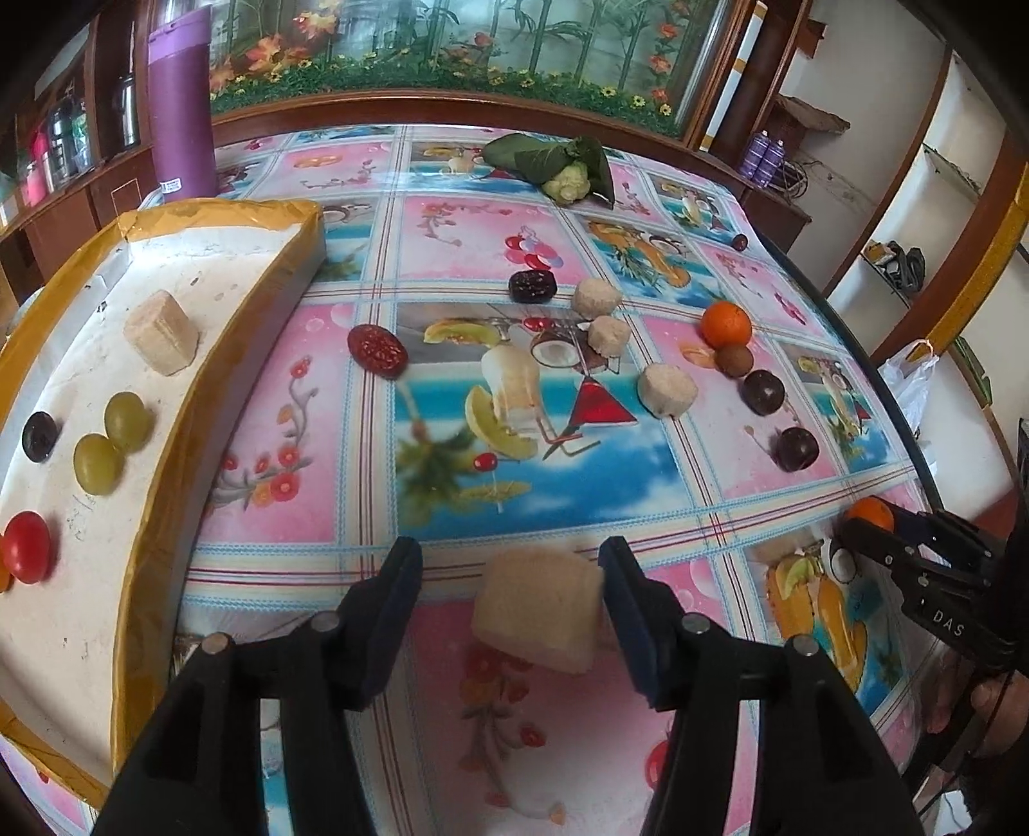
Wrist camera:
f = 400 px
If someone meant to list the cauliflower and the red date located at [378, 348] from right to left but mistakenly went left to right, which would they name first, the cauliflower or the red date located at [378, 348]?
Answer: The red date.
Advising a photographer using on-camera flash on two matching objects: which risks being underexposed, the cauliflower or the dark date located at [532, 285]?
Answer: The cauliflower.
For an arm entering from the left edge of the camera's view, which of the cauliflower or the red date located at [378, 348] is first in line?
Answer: The red date.
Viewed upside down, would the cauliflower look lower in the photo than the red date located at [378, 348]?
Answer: Yes.
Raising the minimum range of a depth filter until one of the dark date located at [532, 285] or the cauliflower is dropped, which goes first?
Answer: The dark date.
